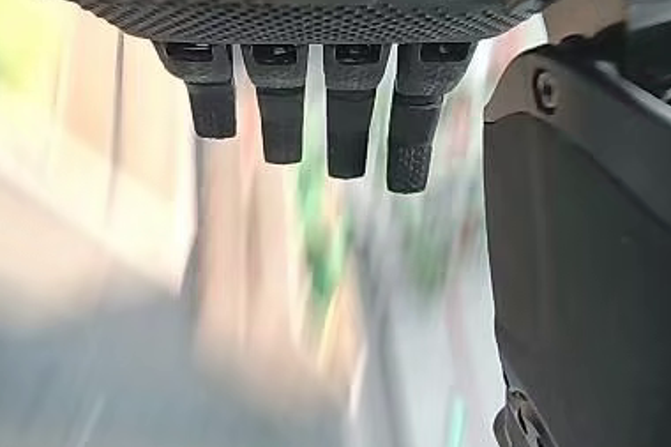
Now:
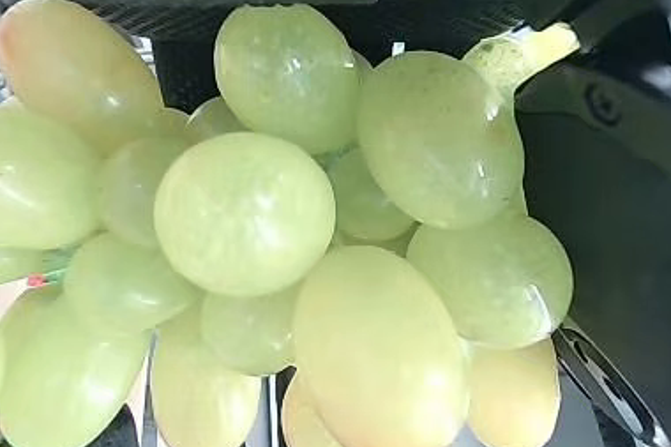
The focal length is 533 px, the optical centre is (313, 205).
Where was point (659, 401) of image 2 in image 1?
on the gripper
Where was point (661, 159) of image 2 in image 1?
on the gripper
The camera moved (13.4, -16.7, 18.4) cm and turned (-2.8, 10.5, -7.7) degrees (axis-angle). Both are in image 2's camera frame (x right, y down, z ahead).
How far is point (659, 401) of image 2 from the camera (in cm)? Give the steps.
Same point in image 1: it moves with the camera, so can't triangulate
Depth by eye ≈ 7.3 cm
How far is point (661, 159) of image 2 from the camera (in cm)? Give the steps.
Same point in image 1: it moves with the camera, so can't triangulate
Depth by eye ≈ 5.9 cm
